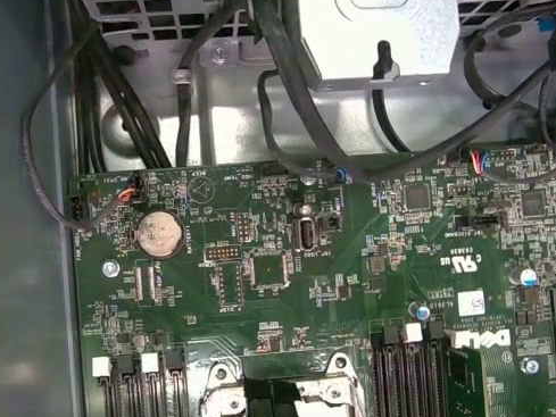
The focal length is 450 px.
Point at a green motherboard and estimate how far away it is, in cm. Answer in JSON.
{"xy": [257, 269], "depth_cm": 21.2}
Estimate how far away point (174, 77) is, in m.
0.22
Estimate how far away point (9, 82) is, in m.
0.16
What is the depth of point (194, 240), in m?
0.21
